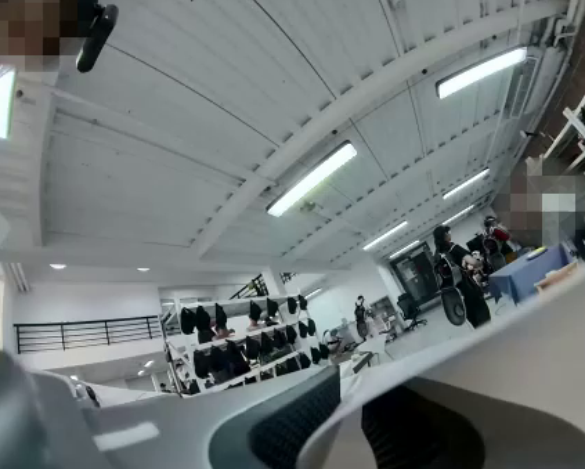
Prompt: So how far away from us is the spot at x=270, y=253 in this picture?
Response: Close to 432cm.

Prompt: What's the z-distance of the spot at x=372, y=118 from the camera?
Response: I'd estimate 217cm.

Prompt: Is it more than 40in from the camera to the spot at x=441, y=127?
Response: Yes

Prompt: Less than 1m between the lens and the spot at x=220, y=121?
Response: No

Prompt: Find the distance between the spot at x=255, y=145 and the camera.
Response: The spot at x=255, y=145 sits about 212cm away.

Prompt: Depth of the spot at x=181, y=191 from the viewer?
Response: Maybe 228cm.

